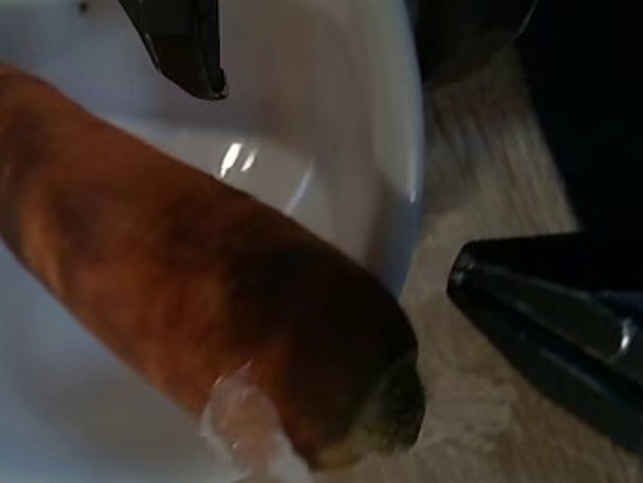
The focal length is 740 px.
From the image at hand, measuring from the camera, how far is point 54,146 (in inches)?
4.67

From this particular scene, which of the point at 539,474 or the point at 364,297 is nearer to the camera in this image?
the point at 364,297

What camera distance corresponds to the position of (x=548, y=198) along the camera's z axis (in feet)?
0.490

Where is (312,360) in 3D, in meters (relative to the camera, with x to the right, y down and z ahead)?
(-0.001, 0.013, 0.084)

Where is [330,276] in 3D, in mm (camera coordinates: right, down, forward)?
(1, 4, 83)

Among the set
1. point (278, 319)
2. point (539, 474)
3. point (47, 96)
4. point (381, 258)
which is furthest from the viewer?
point (539, 474)

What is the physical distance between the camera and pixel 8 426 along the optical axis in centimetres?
14.4

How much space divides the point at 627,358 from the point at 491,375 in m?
0.084

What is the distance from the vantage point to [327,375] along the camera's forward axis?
0.085m

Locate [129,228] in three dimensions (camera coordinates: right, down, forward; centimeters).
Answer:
(-2.5, -0.2, 9.7)

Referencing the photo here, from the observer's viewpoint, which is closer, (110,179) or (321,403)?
(321,403)

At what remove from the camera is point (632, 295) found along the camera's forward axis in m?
0.090

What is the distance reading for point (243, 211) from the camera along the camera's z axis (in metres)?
0.090

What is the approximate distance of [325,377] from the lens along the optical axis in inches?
3.35

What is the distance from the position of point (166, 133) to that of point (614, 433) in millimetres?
102

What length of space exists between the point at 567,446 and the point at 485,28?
0.121 m

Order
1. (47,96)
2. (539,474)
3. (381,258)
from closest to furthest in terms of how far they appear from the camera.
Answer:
1. (381,258)
2. (47,96)
3. (539,474)

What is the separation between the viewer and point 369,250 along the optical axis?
10.7cm

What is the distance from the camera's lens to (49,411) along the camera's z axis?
0.149 m

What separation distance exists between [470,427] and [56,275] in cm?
10.9

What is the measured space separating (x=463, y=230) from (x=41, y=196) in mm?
85

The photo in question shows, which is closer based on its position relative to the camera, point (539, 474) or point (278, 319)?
point (278, 319)

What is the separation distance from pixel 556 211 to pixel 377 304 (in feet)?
0.257
